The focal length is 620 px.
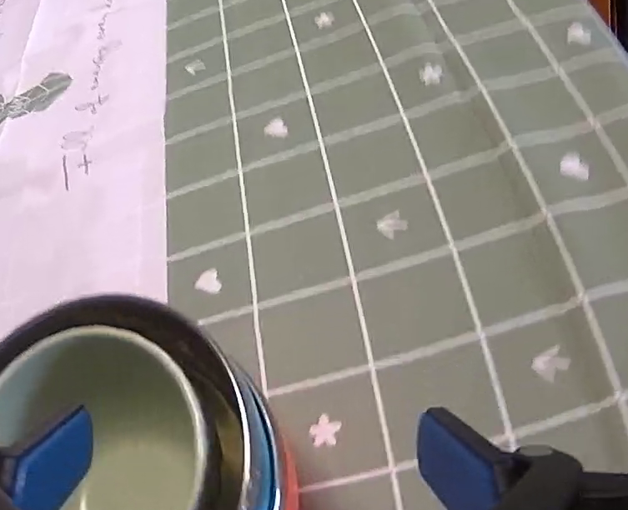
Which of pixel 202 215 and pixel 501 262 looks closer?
pixel 501 262

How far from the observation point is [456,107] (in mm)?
342

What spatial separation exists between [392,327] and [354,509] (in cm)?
8.4

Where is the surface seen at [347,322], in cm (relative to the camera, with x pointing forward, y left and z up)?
(28.9, -1.6, -3.1)

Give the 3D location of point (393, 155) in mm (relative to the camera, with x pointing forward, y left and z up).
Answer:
(336, -43, 54)

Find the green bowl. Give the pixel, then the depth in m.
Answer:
(133, 456), 0.219 m

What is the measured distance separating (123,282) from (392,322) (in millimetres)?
157

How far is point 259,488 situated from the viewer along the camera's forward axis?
0.559ft

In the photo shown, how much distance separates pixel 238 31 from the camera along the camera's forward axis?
447mm

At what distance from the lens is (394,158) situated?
0.335 m

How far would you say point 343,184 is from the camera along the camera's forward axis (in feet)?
1.101

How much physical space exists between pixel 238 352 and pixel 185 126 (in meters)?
0.176

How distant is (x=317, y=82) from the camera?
15.24 inches

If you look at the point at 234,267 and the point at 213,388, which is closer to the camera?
the point at 213,388

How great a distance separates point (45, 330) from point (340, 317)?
0.445 feet

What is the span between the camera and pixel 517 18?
369 millimetres

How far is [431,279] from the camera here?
289mm

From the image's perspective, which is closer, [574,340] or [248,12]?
[574,340]
